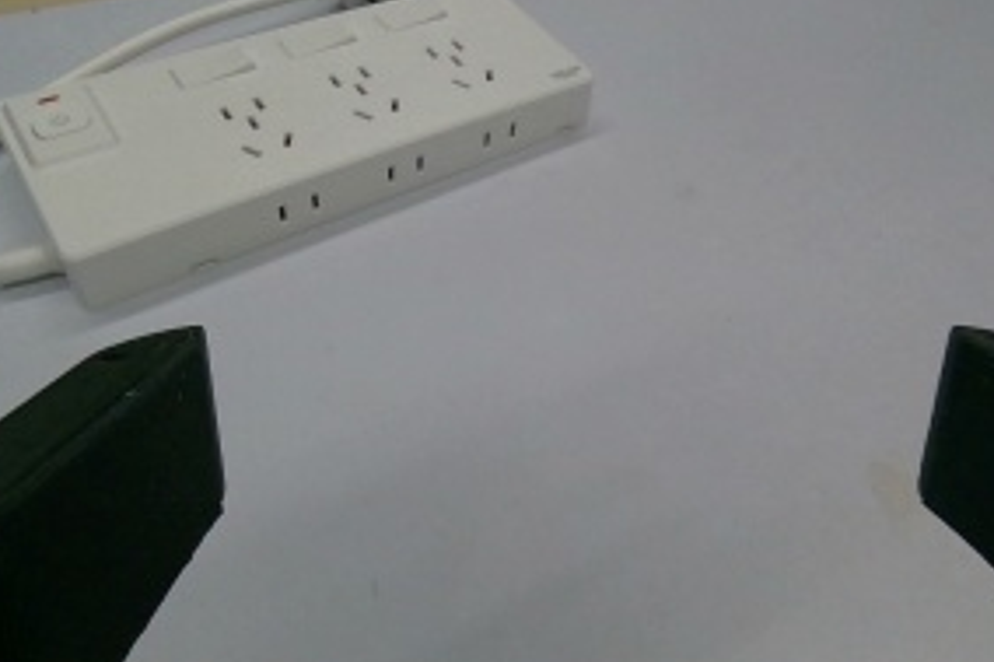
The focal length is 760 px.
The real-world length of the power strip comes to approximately 20cm.
